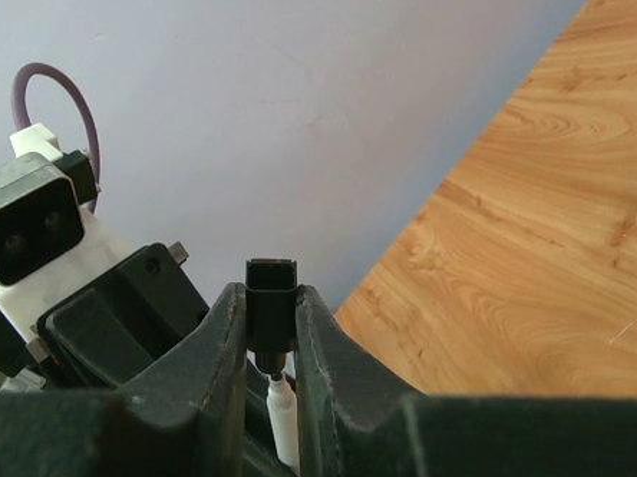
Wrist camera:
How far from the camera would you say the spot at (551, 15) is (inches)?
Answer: around 31.4 inches
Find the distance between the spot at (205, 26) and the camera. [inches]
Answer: around 27.8 inches
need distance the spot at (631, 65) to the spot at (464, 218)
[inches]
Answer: around 9.1 inches
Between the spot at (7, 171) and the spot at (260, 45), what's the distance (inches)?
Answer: around 22.4 inches
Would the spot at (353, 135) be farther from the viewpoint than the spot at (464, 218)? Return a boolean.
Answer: true
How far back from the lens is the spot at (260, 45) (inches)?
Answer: around 28.7 inches
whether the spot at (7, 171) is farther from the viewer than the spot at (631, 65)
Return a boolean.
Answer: false
